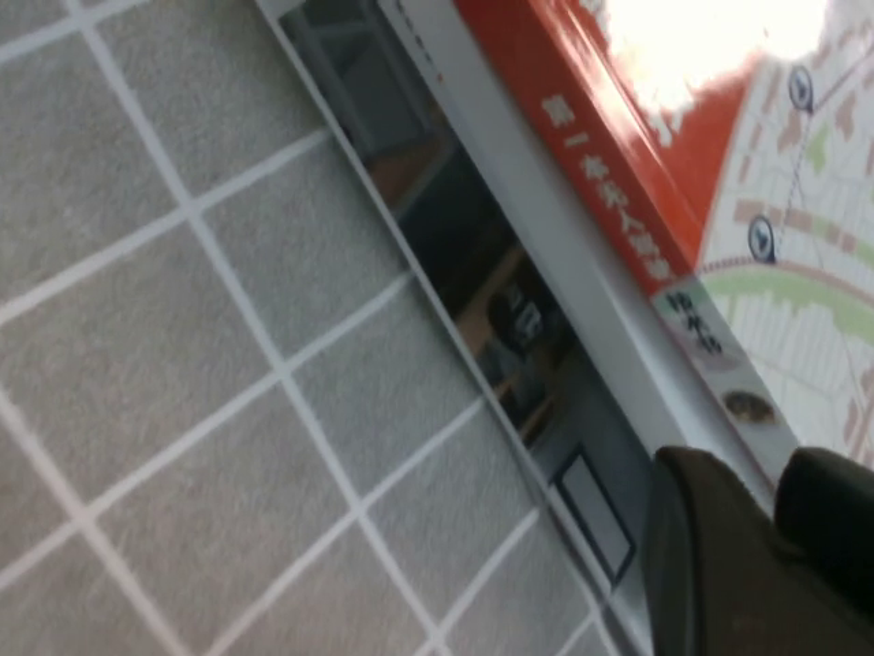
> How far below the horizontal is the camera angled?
52°.
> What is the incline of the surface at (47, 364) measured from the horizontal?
0°.
